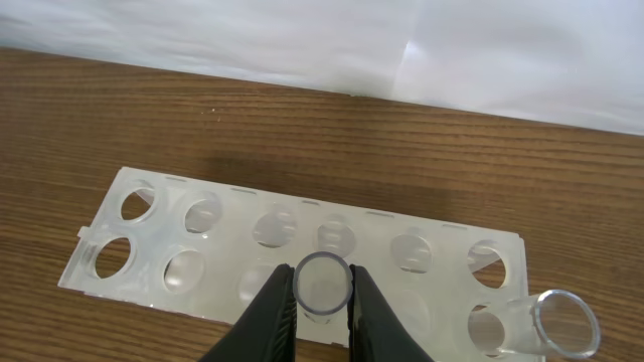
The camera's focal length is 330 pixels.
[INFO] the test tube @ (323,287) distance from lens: 9 cm
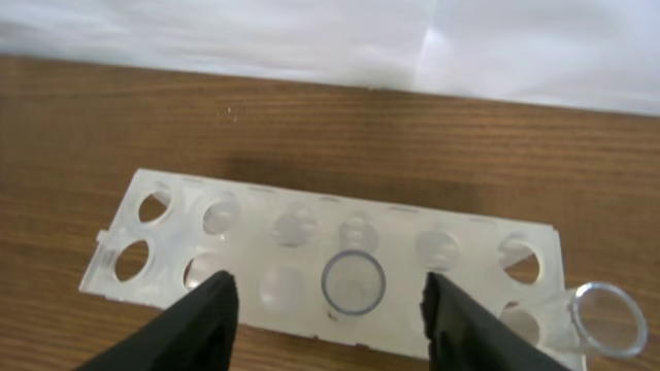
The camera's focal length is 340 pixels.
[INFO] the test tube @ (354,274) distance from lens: 13 cm
